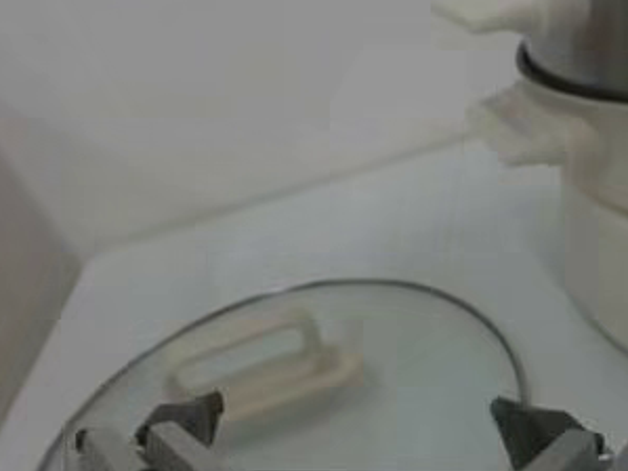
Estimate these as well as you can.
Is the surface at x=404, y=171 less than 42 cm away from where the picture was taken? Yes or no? no
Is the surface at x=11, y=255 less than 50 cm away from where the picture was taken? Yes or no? no
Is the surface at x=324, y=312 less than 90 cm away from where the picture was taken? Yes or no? yes
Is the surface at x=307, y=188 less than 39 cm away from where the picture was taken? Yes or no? no
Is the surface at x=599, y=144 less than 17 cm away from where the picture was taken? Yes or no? no
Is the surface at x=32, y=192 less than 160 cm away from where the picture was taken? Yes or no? yes
